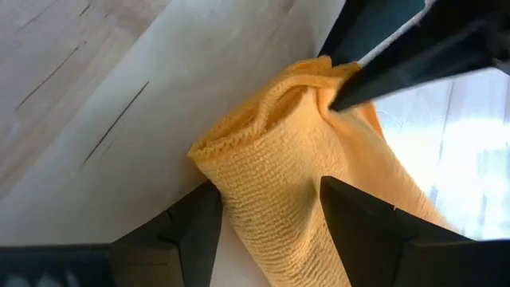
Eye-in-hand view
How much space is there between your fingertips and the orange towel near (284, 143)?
19 mm

